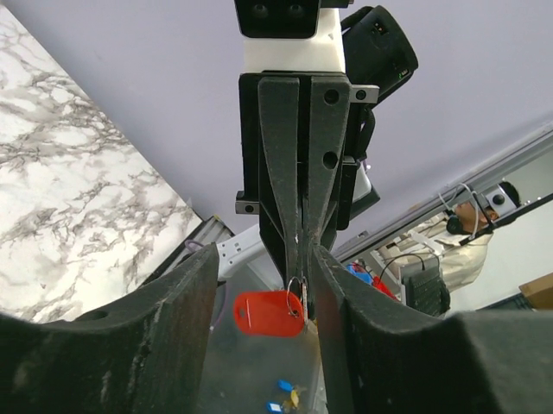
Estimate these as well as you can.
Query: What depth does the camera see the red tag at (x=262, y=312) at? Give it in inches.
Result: 6.3
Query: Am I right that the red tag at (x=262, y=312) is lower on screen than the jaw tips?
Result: yes
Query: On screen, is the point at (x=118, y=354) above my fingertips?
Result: no
